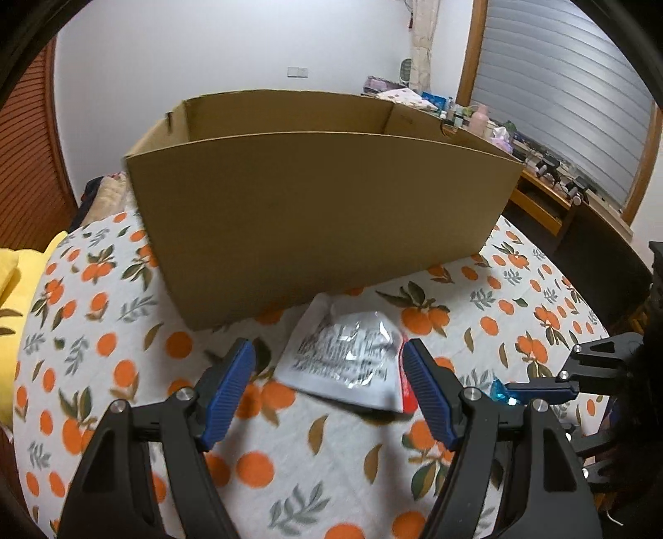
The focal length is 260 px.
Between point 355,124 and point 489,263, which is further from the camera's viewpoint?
point 355,124

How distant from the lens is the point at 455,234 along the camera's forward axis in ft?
0.669

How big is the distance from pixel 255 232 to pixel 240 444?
11.3cm

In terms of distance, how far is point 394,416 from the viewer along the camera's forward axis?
0.433 ft

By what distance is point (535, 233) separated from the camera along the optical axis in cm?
109.9

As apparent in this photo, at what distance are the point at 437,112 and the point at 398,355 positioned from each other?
1.928 m

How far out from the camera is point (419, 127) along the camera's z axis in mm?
285

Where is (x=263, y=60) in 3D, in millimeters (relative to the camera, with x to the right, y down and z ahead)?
(-484, -1562, 1313)

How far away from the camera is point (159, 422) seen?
0.181 ft

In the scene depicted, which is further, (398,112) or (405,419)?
(398,112)

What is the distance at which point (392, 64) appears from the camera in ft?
5.496

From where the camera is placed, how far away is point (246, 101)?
0.799 ft

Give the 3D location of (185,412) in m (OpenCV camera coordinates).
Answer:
(-0.046, 0.043, 0.063)

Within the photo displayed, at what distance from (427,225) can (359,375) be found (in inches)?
4.56

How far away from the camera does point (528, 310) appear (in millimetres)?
209

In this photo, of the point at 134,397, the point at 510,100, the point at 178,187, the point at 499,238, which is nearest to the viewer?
the point at 178,187

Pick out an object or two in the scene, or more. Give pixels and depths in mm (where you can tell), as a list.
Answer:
- cluttered wooden desk [551,187]
- open cardboard box [315,220]: 130 mm
- yellow plush toy [13,299]
- orange-print tablecloth [104,353]

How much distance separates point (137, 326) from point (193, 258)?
93 millimetres
